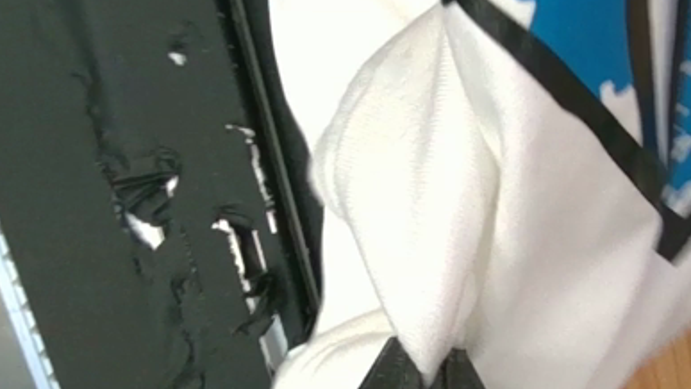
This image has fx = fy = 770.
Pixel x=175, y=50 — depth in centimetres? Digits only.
29.2
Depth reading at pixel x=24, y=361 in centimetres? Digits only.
34.2
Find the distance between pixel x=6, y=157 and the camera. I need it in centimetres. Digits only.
32.0
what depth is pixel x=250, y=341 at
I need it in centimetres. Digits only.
31.0
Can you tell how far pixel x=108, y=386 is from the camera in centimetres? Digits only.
33.2
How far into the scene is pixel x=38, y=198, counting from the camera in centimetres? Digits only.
32.0
